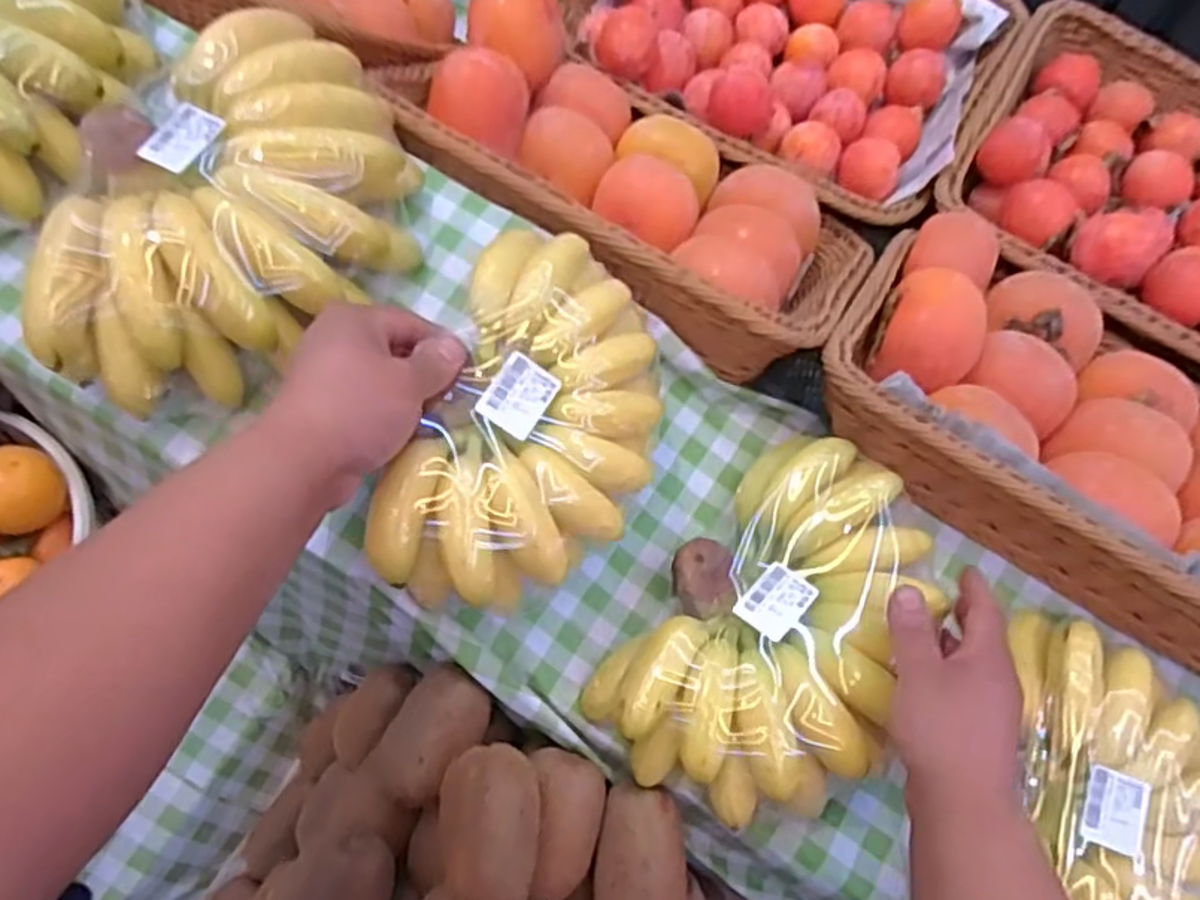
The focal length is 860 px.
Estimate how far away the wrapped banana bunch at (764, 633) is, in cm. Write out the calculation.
Edges: (877, 465), (646, 786)
True span ≈ 21.5 cm
Span in the image = √((877 - 646)² + (786 - 465)²) = 395 px
Distance from the camera = focal length · true span / span in the image = 860 · 21.5 / 395 = 46.8 cm
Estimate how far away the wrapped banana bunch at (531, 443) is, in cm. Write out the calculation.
Edges: (585, 242), (422, 606)
True span ≈ 20.9 cm
Span in the image = √((585 - 422)² + (606 - 242)²) = 399 px
Distance from the camera = focal length · true span / span in the image = 860 · 20.9 / 399 = 45.0 cm
